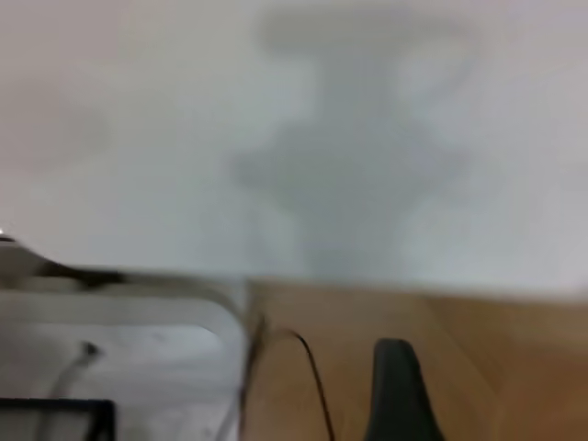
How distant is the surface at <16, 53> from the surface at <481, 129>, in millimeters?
312 millimeters
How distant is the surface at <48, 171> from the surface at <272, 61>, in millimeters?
167 millimeters
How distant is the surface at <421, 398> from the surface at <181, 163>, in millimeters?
309 millimeters
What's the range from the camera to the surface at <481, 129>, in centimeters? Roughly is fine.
39 centimeters
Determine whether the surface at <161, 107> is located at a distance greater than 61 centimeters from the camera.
nope
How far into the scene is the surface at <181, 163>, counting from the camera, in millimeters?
383 millimeters
